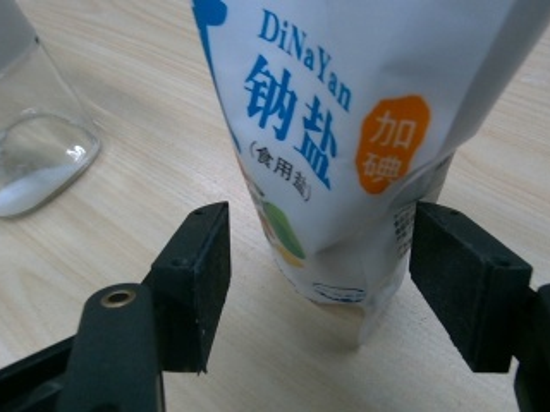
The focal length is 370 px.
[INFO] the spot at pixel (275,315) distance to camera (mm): 157
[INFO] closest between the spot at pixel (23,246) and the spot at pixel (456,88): spot at pixel (456,88)
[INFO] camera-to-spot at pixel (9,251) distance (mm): 185
